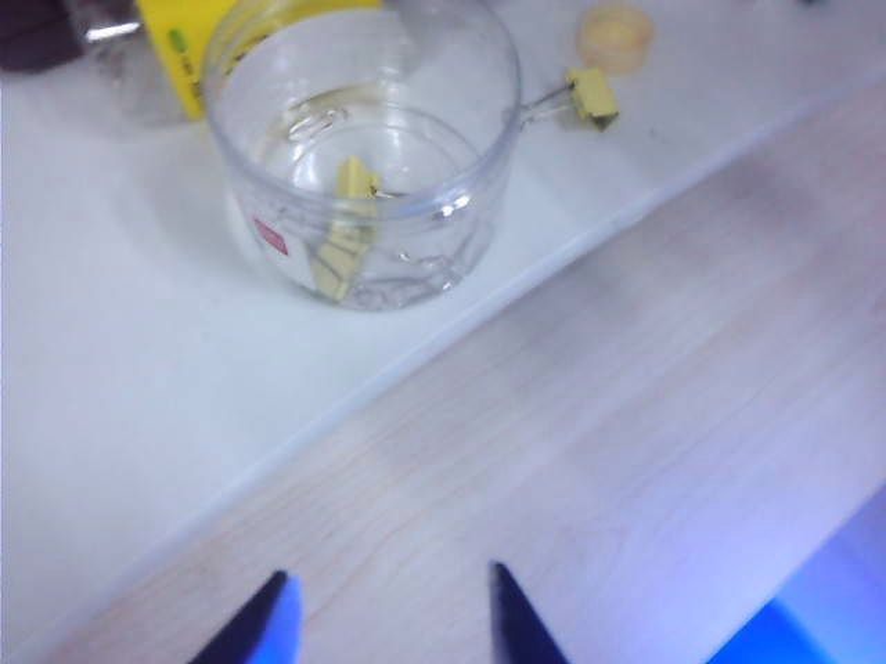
Estimate the actual length of the yellow clip at pixel (x=595, y=103). Report lengths in inches. Round it. Write numbers in words.

One inch

Depth reading at the yellow clip at pixel (x=595, y=103)? Report lengths in inches. Round it. Write numbers in words.

Ten inches

Quick check: the yellow clip at pixel (x=595, y=103) wider than 2 inches? Yes or no?

No

